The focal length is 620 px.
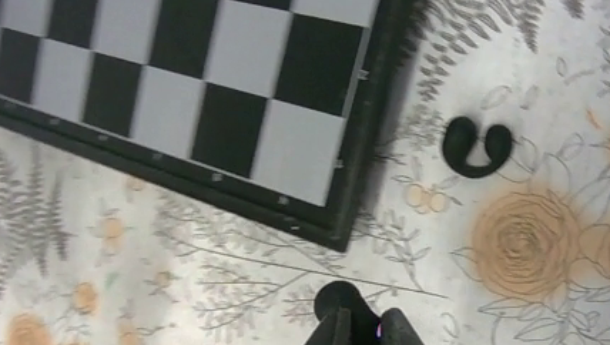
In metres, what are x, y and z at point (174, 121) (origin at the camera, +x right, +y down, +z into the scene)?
(-0.058, -0.022, 0.288)

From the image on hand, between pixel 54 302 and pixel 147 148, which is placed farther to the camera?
pixel 54 302

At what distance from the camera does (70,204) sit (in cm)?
35.2

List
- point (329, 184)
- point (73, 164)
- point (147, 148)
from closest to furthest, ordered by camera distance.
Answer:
point (329, 184) < point (147, 148) < point (73, 164)

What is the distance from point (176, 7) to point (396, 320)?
207 millimetres

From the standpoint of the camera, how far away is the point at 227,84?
27.4cm

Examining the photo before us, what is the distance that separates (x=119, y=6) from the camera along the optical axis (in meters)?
0.308

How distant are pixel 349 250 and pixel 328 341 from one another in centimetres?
15.1

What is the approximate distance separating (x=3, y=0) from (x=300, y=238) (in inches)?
8.54

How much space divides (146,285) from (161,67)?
0.361 feet

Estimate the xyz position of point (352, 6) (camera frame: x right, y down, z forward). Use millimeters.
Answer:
(19, -63, 246)

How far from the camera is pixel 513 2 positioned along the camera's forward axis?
0.234m

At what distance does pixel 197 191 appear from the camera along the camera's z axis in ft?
0.917

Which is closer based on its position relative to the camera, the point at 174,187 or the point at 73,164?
the point at 174,187

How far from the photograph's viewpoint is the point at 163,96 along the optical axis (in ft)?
0.958

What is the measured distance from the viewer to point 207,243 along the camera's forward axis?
0.992ft

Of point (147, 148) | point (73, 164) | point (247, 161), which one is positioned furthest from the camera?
point (73, 164)

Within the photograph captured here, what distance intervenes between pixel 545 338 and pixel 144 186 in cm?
20.8

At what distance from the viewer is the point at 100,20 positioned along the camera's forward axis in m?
0.314

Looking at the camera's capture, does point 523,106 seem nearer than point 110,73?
Yes

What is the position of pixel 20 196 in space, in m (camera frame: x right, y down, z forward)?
(-0.162, 0.015, 0.373)

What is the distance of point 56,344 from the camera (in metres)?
0.354

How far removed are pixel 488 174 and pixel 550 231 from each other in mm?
32
